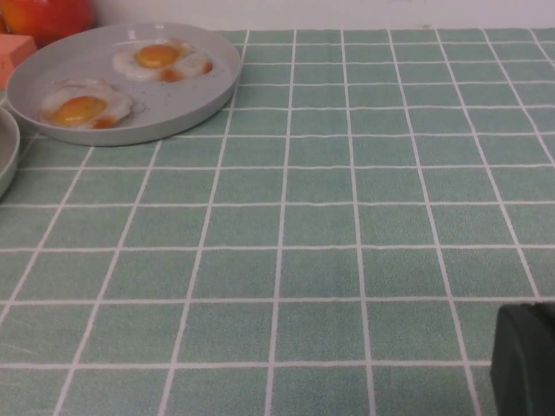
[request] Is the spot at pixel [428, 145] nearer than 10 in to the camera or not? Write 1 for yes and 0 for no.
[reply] 0
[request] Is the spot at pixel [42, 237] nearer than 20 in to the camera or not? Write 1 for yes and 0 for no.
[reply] 1
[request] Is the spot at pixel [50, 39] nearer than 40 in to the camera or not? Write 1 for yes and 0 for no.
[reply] 1
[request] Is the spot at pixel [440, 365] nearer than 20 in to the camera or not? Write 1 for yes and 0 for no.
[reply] 1
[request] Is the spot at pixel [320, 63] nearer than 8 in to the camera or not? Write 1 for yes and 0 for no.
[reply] 0
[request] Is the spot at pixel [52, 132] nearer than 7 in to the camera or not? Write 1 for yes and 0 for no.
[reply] 0
